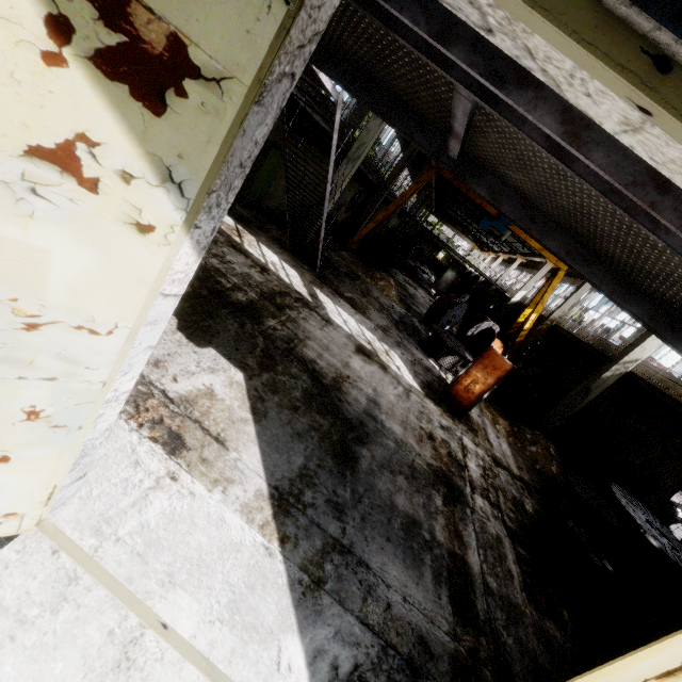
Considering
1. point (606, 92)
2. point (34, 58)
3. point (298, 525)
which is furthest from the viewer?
point (298, 525)

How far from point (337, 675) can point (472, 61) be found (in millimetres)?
4379

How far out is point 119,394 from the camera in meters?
2.21

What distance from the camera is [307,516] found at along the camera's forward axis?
4000 millimetres

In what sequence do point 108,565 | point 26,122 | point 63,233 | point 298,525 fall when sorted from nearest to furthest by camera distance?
point 26,122 < point 63,233 < point 108,565 < point 298,525

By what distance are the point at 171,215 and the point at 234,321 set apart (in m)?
5.04

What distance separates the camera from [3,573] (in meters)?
2.25

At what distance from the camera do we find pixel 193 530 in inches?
123

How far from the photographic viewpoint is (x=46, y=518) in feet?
8.30

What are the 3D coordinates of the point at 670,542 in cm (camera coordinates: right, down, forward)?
(607, 372, 627)

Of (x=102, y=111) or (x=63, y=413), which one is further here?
(x=63, y=413)

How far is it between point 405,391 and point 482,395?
80.3 inches

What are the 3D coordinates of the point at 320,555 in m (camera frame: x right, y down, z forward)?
(-0.23, 2.33, 3.71)

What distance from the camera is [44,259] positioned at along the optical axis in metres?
1.34

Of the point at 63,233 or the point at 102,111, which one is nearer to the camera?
the point at 102,111

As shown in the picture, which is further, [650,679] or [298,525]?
[298,525]

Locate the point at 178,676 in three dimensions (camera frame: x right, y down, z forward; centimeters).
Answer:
(-112, 231, 235)

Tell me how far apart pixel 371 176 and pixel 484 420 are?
524 inches

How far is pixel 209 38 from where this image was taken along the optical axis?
1143 mm

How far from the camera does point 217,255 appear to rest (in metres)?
8.18

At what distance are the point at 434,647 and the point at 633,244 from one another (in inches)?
171

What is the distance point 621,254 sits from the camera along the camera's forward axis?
2.72 meters

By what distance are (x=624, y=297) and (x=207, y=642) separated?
4.67m
